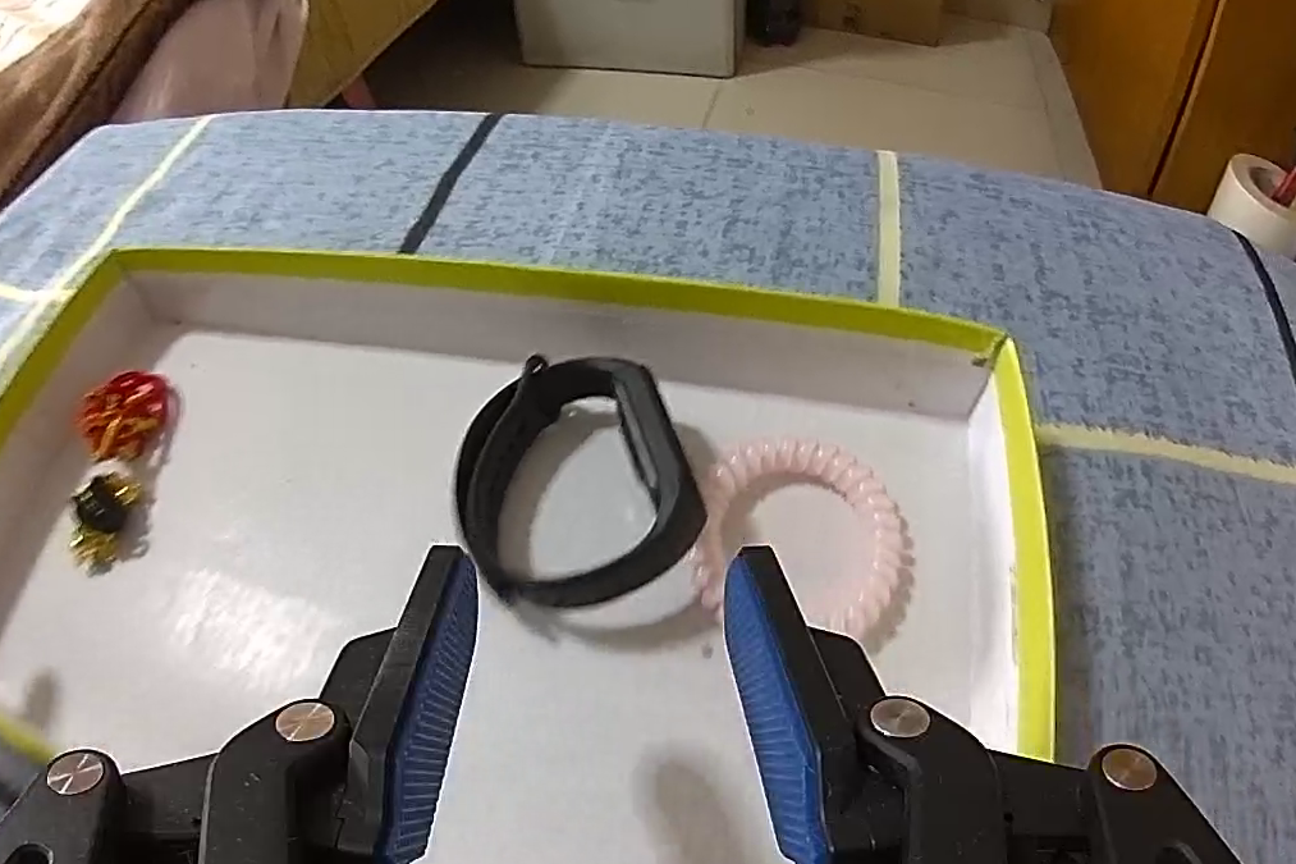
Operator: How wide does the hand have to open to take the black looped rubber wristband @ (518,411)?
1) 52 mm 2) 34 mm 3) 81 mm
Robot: 1
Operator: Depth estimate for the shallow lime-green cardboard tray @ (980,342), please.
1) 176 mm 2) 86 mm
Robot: 1
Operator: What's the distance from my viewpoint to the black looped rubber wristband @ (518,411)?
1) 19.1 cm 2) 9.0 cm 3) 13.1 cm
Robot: 1
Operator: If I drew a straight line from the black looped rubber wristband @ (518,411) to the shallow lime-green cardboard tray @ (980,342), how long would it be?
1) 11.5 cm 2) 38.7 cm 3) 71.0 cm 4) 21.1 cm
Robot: 1
